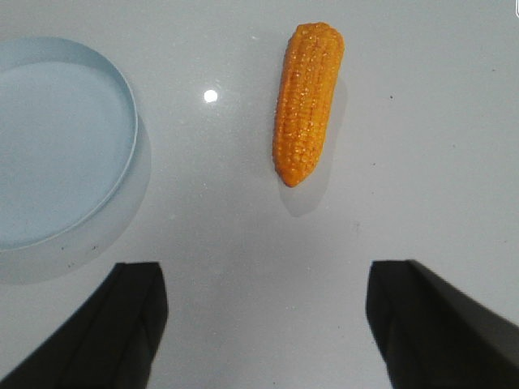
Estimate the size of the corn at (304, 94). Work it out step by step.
True size ≈ 13.3 cm
Opposite edges: (285, 184), (320, 23)
Size in the image = √((320 − 285)² + (184 − 23)²) = 165 px
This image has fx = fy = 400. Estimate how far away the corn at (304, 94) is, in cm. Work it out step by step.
Distance = focal length × true size ÷ size in the image = 400 × 13.3 ÷ 165 = 32.2 cm
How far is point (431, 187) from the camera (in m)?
0.318
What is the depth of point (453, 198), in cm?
31.5
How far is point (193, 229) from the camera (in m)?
0.309
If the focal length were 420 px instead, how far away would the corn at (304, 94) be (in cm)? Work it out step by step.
Distance = focal length × true size ÷ size in the image = 420 × 13.3 ÷ 165 = 33.9 cm
